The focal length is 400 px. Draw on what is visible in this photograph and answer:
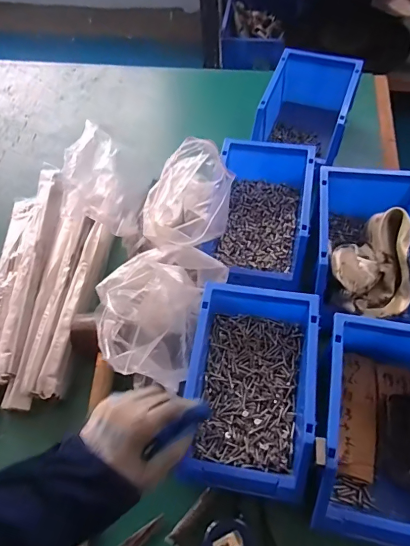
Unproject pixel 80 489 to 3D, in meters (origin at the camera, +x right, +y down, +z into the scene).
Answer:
(-0.102, 0.177, 0.329)

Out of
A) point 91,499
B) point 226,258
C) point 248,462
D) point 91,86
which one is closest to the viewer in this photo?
point 91,499

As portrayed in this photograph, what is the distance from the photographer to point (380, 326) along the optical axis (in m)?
0.518

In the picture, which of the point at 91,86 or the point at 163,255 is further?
the point at 91,86

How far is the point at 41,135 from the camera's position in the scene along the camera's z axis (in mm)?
906

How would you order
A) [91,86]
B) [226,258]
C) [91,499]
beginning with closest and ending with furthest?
[91,499] < [226,258] < [91,86]

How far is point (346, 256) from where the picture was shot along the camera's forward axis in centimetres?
55.9

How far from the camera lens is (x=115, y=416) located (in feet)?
1.178

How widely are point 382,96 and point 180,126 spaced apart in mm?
453

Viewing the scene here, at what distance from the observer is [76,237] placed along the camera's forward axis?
71.0 cm

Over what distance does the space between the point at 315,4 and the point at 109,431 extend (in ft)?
6.369

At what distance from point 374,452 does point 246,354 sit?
0.680 ft

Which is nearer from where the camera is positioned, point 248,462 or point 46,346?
point 248,462

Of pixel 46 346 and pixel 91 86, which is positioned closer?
pixel 46 346

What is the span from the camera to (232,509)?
0.528 meters

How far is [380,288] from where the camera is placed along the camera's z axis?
2.028 ft

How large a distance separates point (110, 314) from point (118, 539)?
28.5 centimetres

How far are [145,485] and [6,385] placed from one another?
359mm

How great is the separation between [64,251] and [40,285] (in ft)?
0.235

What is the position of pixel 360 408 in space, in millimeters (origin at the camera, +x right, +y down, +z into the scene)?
(214, 187, 554)

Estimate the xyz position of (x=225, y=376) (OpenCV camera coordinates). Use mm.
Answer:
(29, 145, 566)

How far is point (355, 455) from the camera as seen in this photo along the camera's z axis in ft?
1.724

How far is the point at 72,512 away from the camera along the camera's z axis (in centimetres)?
32.9
